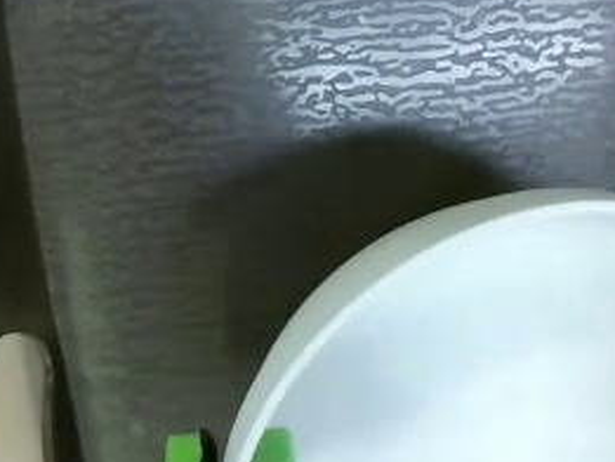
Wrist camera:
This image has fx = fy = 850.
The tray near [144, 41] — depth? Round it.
0.16 m
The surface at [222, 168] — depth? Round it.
0.18 m
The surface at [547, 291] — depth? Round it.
0.17 m
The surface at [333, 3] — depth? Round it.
0.17 m
